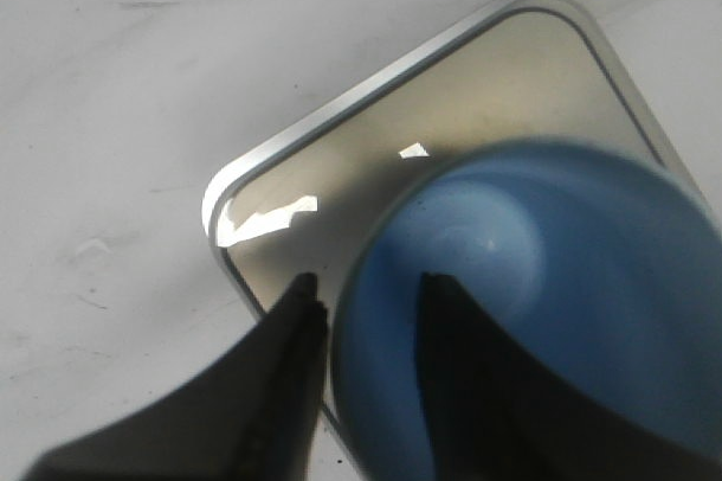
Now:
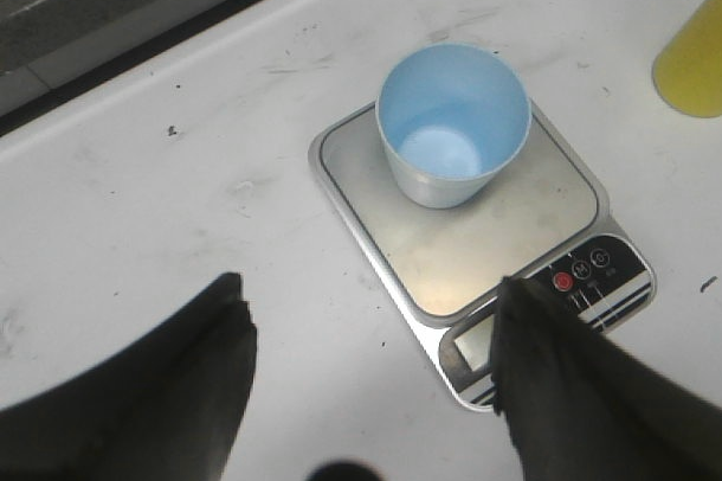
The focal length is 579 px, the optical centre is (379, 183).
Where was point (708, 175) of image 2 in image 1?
out of view
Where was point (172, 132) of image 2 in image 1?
out of view
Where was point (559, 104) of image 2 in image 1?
[679, 82]
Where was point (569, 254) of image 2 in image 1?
hidden
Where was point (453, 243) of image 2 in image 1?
hidden
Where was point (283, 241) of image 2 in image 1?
[171, 351]
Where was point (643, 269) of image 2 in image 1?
out of view
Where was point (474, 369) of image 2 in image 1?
out of view
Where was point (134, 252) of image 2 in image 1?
out of view
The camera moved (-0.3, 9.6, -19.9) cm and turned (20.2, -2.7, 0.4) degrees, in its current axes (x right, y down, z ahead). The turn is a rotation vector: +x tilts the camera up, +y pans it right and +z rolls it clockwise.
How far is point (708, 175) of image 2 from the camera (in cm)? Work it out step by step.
Match in image 1: out of view, so can't triangulate
Depth ≈ 40.0 cm
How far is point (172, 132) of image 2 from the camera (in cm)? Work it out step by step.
Match in image 1: out of view, so can't triangulate
Depth ≈ 40.8 cm
